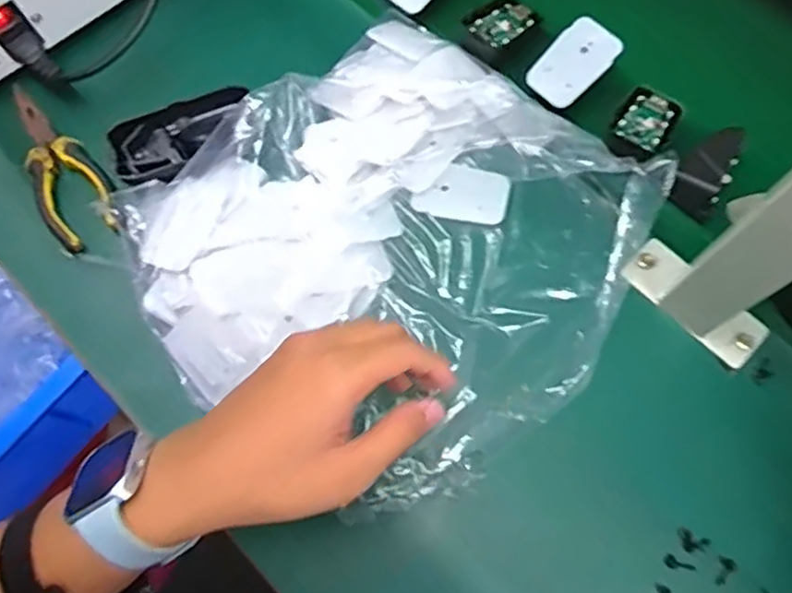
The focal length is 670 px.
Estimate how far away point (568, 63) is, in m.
0.514
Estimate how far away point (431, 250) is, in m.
0.436
